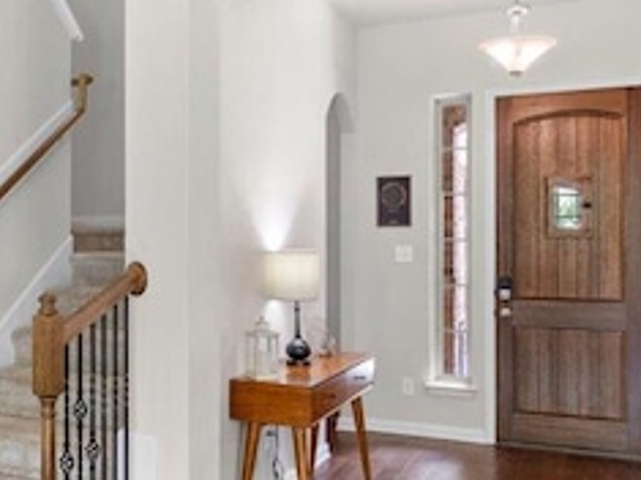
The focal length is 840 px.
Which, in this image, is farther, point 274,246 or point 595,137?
point 595,137

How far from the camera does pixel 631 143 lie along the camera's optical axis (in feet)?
18.8

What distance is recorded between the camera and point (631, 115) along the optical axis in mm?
5739

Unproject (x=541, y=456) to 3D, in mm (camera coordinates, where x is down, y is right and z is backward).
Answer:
(1375, 1344, -5697)

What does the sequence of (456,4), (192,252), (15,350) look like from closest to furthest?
(192,252)
(15,350)
(456,4)

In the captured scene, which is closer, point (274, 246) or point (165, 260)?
point (165, 260)

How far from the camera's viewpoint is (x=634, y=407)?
573 centimetres

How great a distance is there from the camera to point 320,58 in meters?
5.34

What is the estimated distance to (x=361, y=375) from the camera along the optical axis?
4639mm

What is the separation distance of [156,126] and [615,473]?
12.1ft

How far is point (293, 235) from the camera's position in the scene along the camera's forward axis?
15.8 feet

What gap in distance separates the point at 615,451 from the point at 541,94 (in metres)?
2.34

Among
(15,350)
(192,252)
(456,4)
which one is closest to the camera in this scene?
(192,252)

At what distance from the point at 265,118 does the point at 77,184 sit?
1725 millimetres

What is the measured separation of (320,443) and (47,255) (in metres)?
2.18

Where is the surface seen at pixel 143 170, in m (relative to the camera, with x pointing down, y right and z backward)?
(-0.27, -0.69, -3.15)

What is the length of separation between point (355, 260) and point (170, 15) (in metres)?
3.40

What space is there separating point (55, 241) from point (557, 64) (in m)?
3.49

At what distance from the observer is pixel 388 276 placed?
20.3 feet

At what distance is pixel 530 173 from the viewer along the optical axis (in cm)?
594

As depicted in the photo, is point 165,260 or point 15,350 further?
point 15,350

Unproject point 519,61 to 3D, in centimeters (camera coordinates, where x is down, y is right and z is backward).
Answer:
(-99, 105, -491)

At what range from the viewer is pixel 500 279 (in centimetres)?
596
